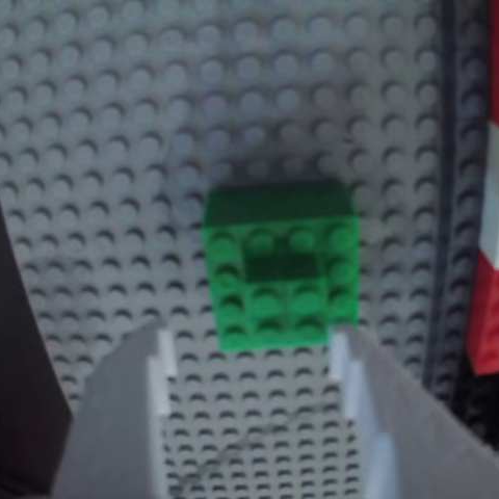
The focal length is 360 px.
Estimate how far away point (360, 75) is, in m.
0.144
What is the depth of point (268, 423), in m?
0.222
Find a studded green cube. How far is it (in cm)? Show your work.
Pixel: (281, 243)
Edges: (208, 270), (358, 261)
Span in pixels = √((358 - 208)² + (270 - 261)²) = 150 px
Physical span ≈ 6.2 cm
Distance from the camera = focal length × physical span / span in pixels = 360 × 6.2 / 150 = 14.9 cm
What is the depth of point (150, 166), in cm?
16.2
